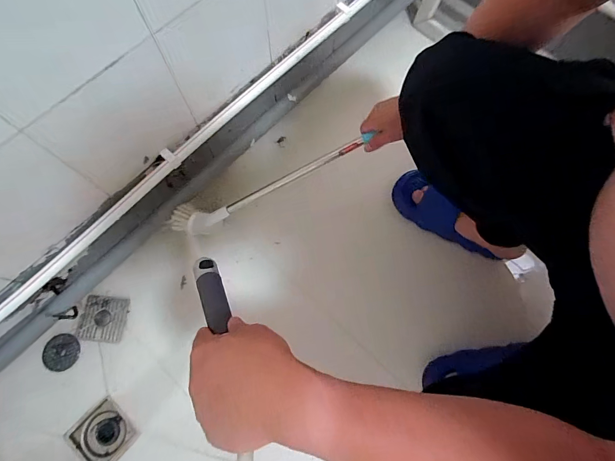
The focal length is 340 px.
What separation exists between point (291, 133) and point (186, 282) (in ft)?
1.414

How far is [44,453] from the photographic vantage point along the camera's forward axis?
64.9cm

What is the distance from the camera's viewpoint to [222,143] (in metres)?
0.739

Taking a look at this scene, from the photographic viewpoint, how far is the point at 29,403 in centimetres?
68.2

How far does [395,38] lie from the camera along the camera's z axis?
84.2 cm

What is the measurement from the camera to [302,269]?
0.768 metres

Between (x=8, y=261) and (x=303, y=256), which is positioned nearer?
(x=8, y=261)

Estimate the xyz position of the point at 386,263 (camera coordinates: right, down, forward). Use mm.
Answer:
(181, 75, 766)

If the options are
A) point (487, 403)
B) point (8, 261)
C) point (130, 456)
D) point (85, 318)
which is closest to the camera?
point (487, 403)

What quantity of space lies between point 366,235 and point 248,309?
1.028 ft

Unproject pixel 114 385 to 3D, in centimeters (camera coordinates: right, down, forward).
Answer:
(-37.8, 30.6, 66.1)

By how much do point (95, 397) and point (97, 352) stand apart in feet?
0.282

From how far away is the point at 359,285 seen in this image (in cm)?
75.8

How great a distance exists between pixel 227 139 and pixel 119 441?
644 mm

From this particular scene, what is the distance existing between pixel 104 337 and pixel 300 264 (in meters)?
0.435

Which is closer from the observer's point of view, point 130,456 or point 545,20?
point 545,20

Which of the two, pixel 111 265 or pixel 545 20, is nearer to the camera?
pixel 545 20

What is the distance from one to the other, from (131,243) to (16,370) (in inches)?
14.78

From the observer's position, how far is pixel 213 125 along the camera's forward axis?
24.94 inches

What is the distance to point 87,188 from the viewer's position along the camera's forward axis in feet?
1.790

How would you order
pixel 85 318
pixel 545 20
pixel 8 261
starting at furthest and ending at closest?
pixel 85 318
pixel 8 261
pixel 545 20

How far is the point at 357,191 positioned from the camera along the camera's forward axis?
78.9 cm

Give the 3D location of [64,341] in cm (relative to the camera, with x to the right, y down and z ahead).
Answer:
(-49.8, 22.8, 68.9)
